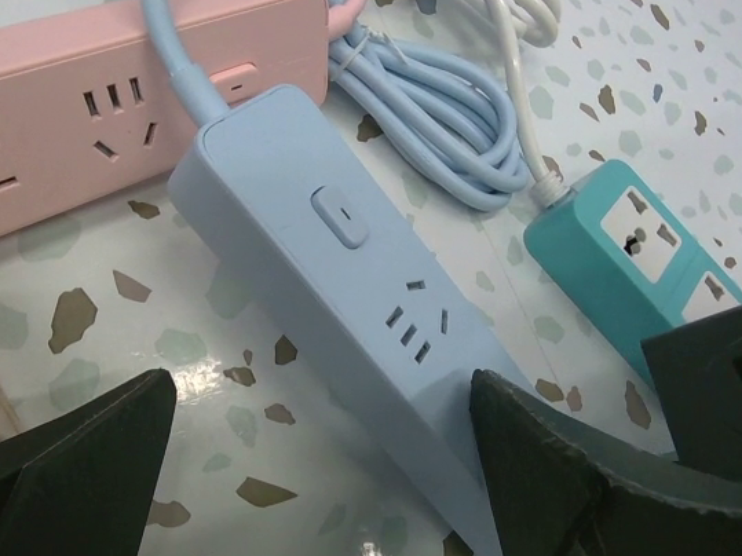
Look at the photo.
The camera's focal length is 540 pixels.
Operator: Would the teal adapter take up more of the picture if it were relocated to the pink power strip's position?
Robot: Yes.
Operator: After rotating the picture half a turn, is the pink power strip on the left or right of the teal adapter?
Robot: Right.
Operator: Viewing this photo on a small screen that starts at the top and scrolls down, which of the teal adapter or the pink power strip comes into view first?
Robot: The pink power strip.
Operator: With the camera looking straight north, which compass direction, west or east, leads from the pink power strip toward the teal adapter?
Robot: East.
